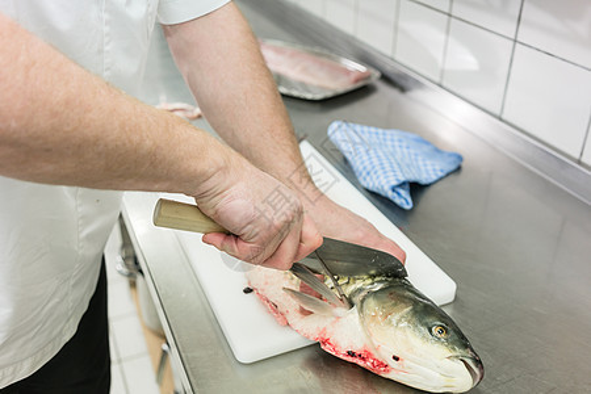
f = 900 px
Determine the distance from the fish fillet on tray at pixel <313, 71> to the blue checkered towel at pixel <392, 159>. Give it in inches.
16.4 in

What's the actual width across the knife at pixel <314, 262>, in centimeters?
4.0 cm

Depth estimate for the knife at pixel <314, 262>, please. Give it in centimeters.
109.1 cm

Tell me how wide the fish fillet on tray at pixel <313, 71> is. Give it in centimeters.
9.8 cm

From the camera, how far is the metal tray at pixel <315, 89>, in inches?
65.8 in

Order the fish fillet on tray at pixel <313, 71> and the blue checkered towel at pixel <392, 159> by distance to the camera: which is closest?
the blue checkered towel

